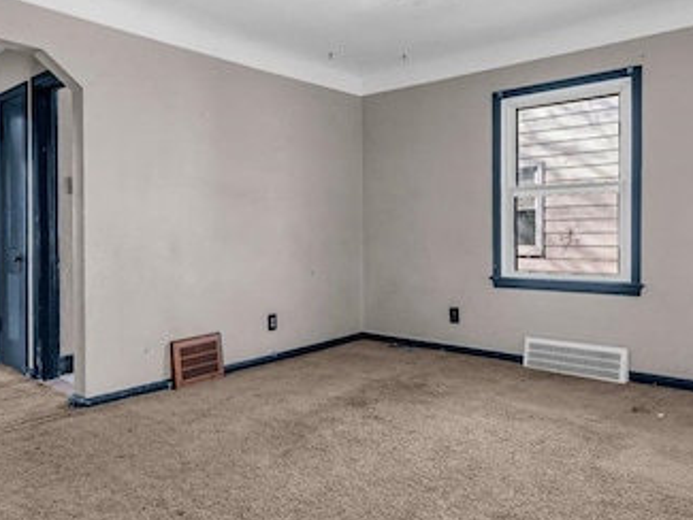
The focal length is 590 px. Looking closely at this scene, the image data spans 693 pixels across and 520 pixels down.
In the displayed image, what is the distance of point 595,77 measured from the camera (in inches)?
171

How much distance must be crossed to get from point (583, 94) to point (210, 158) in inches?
111

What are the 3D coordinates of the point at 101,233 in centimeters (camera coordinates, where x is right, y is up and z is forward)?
(-155, 17, 361)

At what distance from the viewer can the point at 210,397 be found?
3794mm

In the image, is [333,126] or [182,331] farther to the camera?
[333,126]

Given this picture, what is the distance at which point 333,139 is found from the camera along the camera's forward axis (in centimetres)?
541

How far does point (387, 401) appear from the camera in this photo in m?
3.75

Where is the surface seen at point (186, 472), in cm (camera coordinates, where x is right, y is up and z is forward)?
(-72, -94, 262)

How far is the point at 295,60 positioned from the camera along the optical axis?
496cm

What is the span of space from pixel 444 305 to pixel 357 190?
139 cm

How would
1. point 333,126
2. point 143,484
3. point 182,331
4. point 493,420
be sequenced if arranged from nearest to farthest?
point 143,484, point 493,420, point 182,331, point 333,126

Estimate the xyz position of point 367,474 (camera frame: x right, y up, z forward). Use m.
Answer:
(0.08, -0.94, 2.64)

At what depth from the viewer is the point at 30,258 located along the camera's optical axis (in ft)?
14.1

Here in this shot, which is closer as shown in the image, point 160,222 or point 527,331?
point 160,222

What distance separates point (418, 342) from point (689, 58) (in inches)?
117

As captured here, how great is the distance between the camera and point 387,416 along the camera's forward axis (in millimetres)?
3457

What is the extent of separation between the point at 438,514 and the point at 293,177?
131 inches

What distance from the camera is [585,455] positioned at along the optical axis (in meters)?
2.91

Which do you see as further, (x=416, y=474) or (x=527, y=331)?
(x=527, y=331)

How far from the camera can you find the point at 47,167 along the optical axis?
4.18 metres

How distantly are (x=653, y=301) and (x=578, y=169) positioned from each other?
1.09 metres

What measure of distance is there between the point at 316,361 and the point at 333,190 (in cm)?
159

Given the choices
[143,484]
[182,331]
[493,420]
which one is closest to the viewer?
[143,484]
